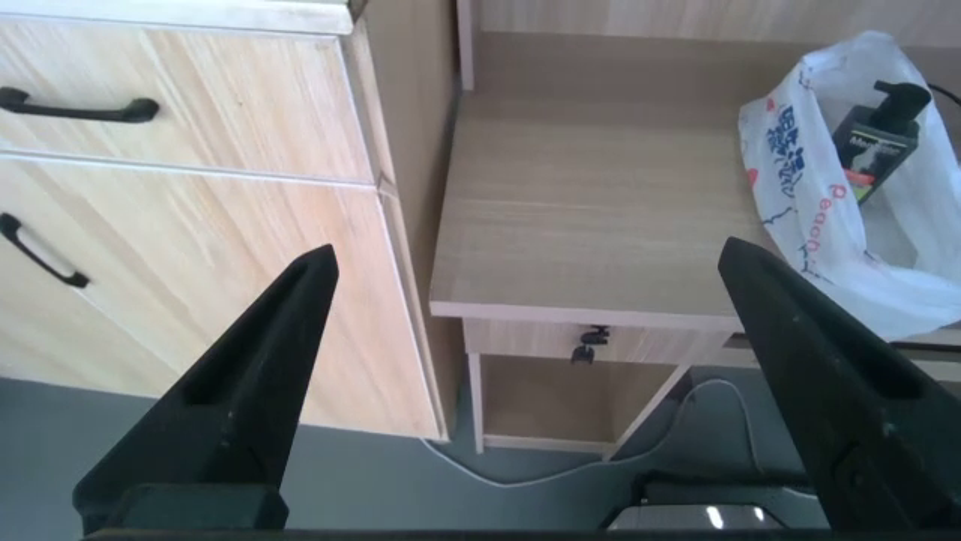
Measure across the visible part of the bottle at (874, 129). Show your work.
Physical size ≈ 6.9 cm
Opposite edges: (851, 109), (906, 158)
Size in the image = √((906 − 851)² + (158 − 109)²) = 74 px
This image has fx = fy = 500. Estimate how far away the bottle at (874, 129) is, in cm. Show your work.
Depth = focal length × physical size / size in the image = 500 × 6.9 / 74 = 46.6 cm
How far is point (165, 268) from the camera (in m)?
0.57
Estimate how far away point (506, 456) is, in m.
1.09
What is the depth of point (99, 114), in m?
0.36
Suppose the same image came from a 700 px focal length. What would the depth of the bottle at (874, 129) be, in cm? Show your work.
Depth = focal length × physical size / size in the image = 700 × 6.9 / 74 = 65.3 cm
